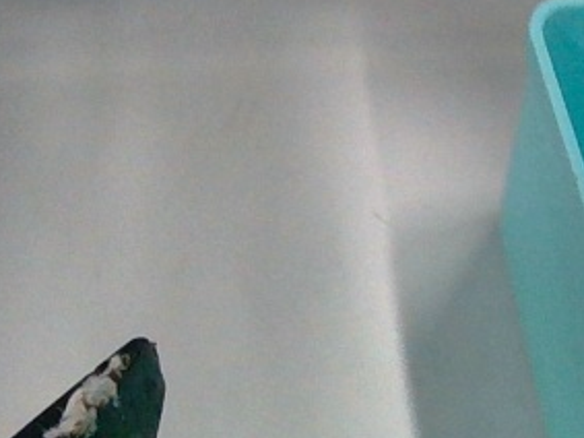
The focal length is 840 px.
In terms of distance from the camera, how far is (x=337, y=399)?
0.873 feet

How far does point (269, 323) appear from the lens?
0.280m

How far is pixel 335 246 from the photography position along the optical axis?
293 millimetres

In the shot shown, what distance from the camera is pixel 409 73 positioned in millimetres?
332

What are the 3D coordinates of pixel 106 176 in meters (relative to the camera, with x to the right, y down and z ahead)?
(-0.064, -0.015, 0.312)

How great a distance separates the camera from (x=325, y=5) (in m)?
0.352

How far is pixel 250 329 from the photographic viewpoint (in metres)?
0.279

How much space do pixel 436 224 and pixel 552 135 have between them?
101mm

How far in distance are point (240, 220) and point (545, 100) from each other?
133 millimetres

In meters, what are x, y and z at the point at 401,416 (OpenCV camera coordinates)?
(0.034, 0.062, 0.263)

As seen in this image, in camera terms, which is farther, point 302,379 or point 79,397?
point 302,379

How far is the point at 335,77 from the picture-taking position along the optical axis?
332mm

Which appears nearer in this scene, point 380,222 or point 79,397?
point 79,397

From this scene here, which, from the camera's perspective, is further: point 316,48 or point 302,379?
point 316,48

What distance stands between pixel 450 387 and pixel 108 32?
7.69 inches

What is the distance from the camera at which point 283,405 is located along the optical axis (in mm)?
266

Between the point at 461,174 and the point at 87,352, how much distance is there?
0.140m

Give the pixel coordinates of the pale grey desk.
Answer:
(73, 182)
